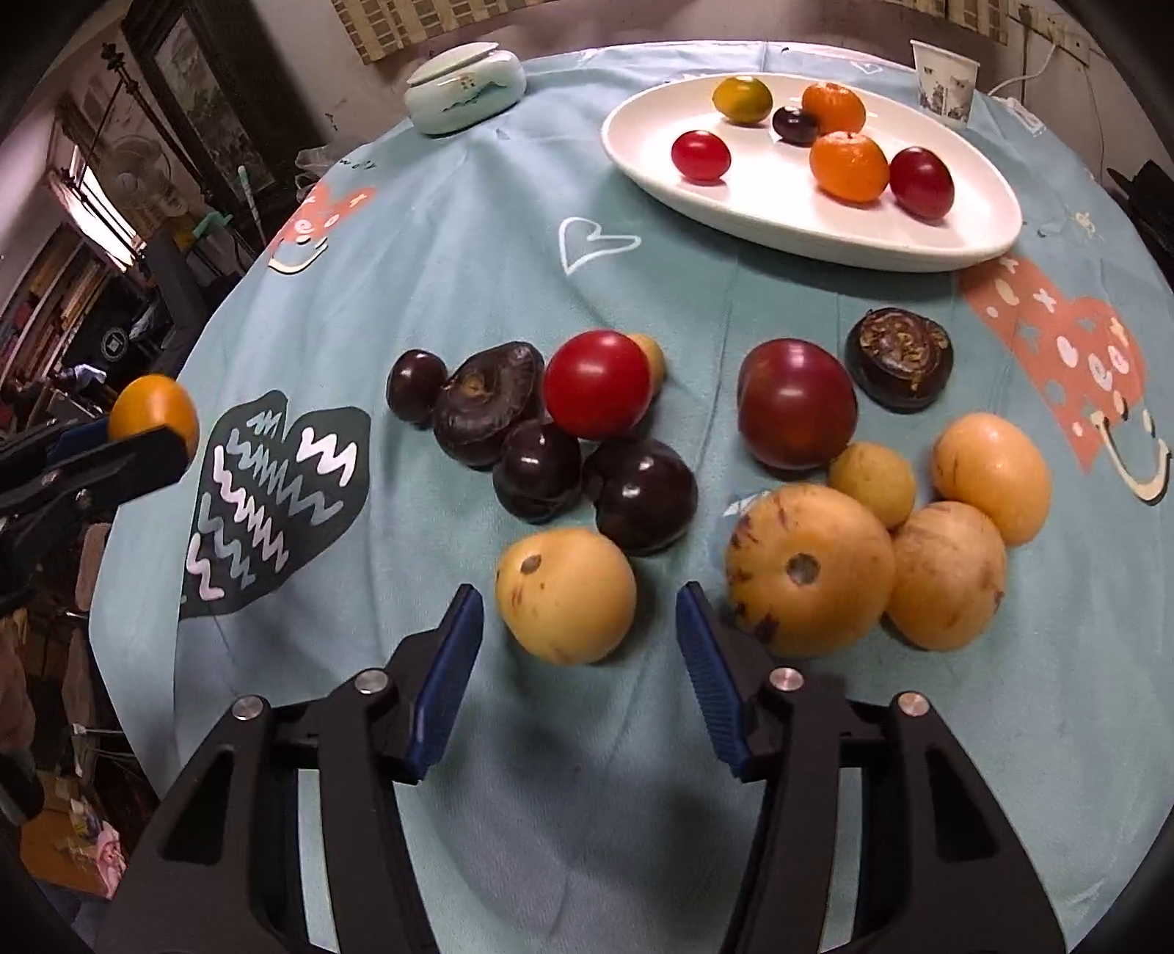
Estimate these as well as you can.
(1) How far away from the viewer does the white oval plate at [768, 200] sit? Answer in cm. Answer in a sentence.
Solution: It's about 18.5 cm away.
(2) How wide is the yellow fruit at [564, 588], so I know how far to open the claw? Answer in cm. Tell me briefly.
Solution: Somewhere near 3.6 cm.
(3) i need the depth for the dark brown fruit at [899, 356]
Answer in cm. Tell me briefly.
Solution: Somewhere near 11.9 cm.
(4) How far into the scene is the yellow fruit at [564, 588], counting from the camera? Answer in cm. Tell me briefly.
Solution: Approximately 10.4 cm.
